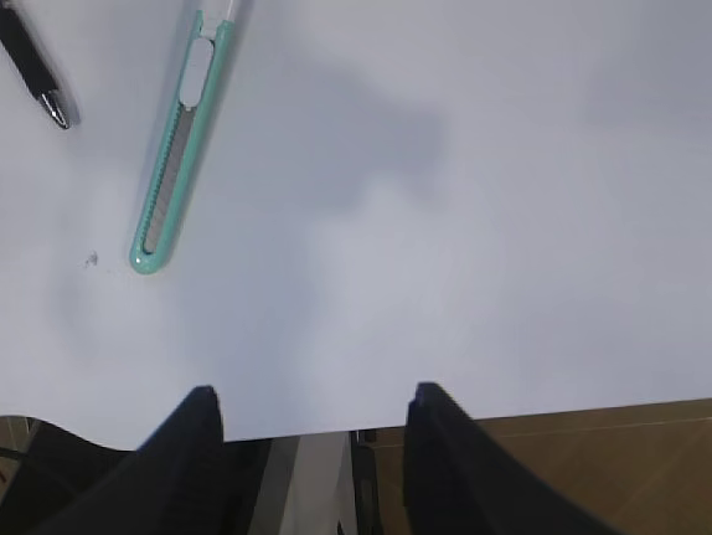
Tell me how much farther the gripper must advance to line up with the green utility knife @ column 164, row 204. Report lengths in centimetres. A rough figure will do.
16
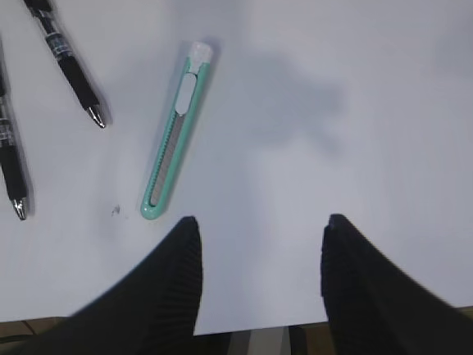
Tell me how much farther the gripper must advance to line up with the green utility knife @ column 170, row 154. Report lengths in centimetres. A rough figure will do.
15
